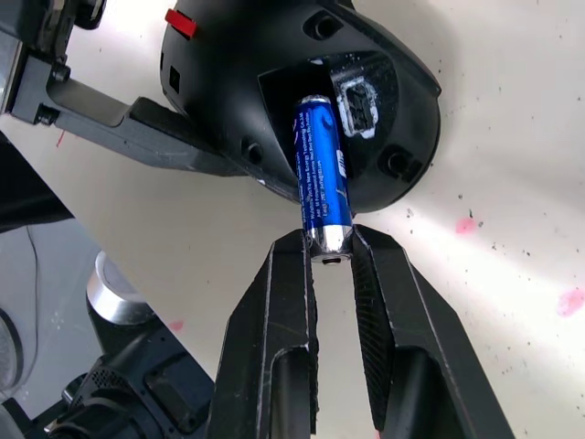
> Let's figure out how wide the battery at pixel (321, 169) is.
1.3 cm
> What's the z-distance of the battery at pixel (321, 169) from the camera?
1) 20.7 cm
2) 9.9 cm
2)
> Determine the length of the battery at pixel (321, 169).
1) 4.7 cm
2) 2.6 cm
1)
